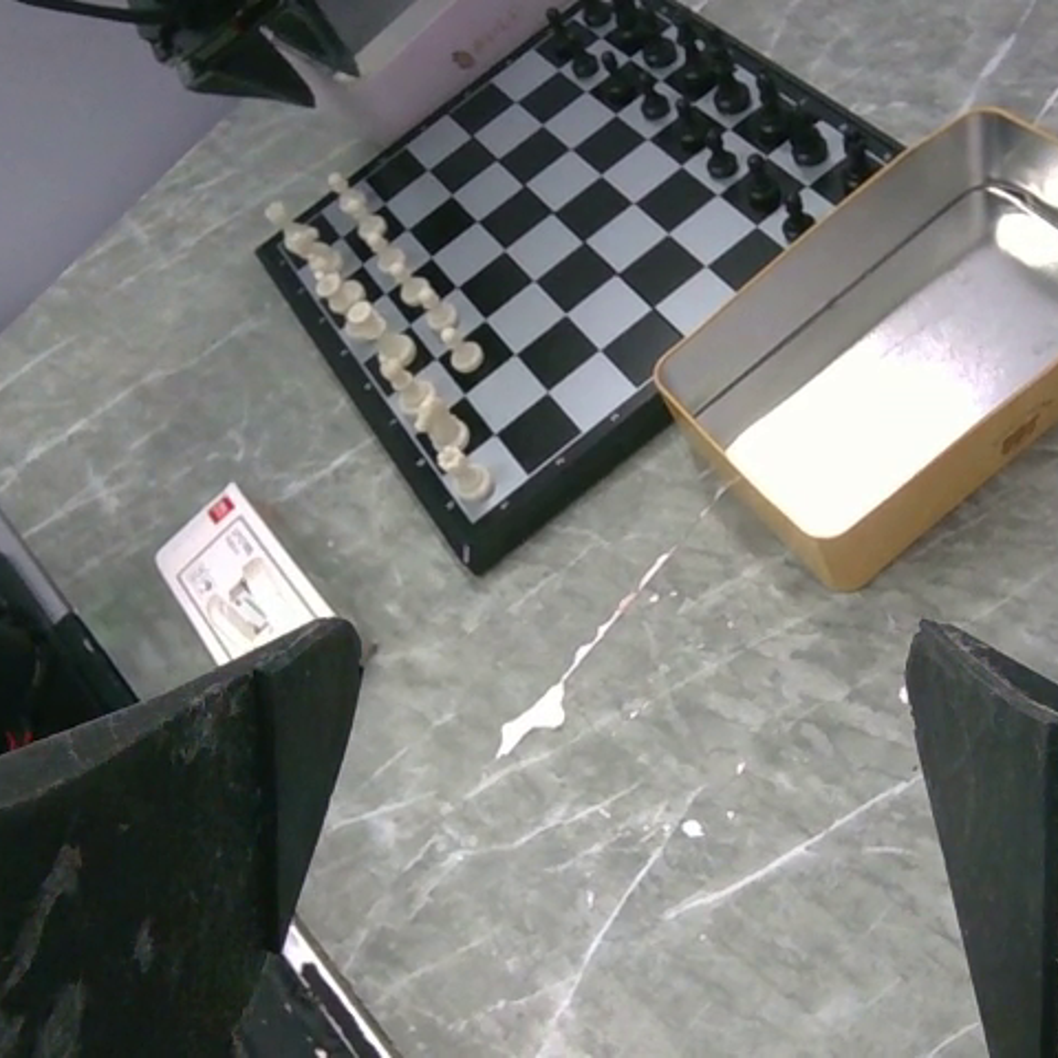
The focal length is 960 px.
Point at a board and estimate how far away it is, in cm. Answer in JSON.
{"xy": [569, 225], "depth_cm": 49.5}
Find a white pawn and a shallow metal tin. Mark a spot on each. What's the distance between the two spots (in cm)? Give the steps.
White pawn: pixel (472, 479), depth ≈ 43.3 cm
Shallow metal tin: pixel (977, 287), depth ≈ 41.9 cm
Gap across the image ≈ 23.9 cm
Depth gap = 43.3 - 41.9 = 1.4 cm
Distance = sqrt(gap across the image^2 + depth gap^2) = sqrt(23.9^2 + 1.4^2) = 23.9 cm
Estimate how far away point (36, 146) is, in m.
0.621
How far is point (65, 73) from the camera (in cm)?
61.2
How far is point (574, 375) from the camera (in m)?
0.450
